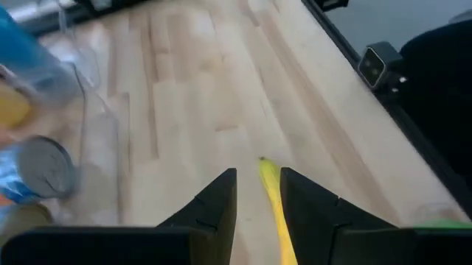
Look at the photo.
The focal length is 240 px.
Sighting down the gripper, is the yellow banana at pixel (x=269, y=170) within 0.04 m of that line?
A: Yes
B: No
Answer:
B
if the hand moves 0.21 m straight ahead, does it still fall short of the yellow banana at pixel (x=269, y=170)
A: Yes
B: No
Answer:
B
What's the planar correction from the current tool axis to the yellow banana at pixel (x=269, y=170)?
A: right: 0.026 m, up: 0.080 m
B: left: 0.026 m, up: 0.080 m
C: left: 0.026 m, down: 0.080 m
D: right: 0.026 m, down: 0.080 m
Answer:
D
